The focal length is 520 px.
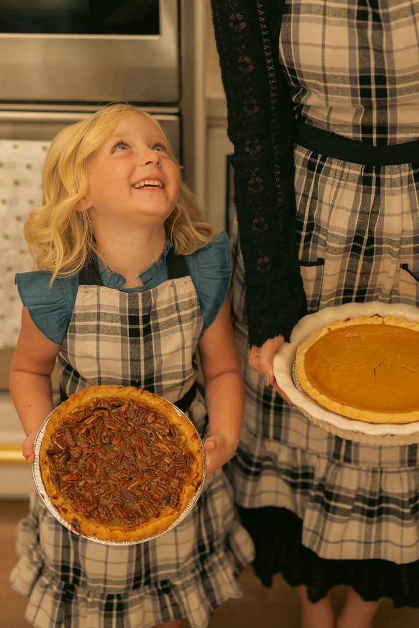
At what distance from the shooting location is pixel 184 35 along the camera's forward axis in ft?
3.92

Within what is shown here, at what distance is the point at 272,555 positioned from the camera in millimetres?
1270

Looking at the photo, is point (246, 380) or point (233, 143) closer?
point (233, 143)

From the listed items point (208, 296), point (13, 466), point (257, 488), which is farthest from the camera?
point (13, 466)

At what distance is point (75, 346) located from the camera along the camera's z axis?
101cm

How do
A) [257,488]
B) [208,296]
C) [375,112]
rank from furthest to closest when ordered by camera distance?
[257,488] > [208,296] > [375,112]

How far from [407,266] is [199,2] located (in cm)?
75

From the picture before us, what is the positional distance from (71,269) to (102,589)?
0.66 m

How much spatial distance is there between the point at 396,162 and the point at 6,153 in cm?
90

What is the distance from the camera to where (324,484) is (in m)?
1.15

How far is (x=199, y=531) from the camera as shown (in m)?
1.16

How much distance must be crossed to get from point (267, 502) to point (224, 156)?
89cm

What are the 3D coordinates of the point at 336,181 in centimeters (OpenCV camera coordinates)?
(23, -24, 94)

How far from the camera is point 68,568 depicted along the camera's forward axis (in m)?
1.09

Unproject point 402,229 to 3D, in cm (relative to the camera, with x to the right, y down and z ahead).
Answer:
(35, -15, 94)

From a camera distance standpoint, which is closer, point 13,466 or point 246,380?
point 246,380

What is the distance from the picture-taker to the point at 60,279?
1.00 m

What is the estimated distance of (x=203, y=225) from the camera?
1.13 m

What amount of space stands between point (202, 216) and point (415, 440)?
0.71 m

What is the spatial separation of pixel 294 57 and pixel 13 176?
75 centimetres

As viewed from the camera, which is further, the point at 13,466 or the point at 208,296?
the point at 13,466

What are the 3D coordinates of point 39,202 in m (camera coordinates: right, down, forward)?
(-0.42, -0.28, 1.29)

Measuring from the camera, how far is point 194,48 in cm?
120
